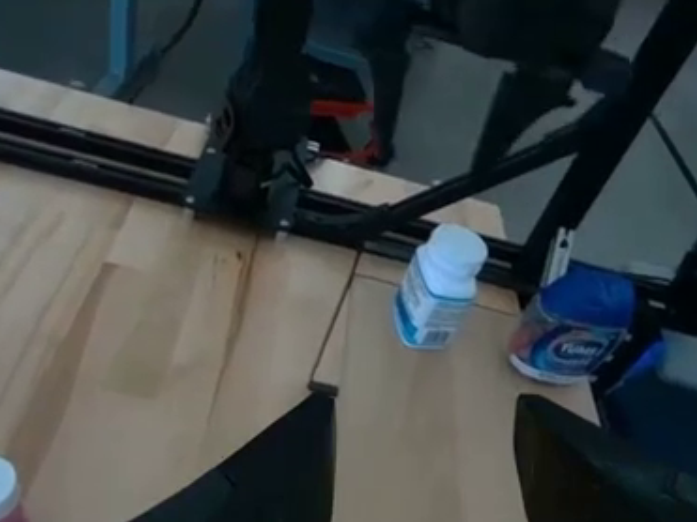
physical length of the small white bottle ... 0.092 meters
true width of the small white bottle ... 0.053 meters
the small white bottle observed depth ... 0.415 meters
